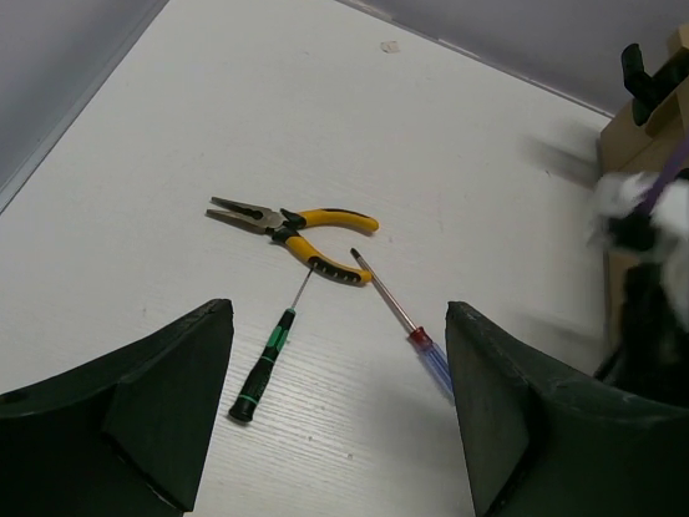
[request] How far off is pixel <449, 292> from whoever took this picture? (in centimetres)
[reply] Roughly 48.3 centimetres
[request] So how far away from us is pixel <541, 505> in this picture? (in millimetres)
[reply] Roughly 72 millimetres
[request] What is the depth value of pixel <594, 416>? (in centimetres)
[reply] Roughly 6.1 centimetres
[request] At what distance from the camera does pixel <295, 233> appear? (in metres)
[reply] Roughly 0.455 metres
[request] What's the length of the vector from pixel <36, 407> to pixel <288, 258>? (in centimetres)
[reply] Roughly 38.5 centimetres
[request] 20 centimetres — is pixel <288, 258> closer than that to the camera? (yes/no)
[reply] No
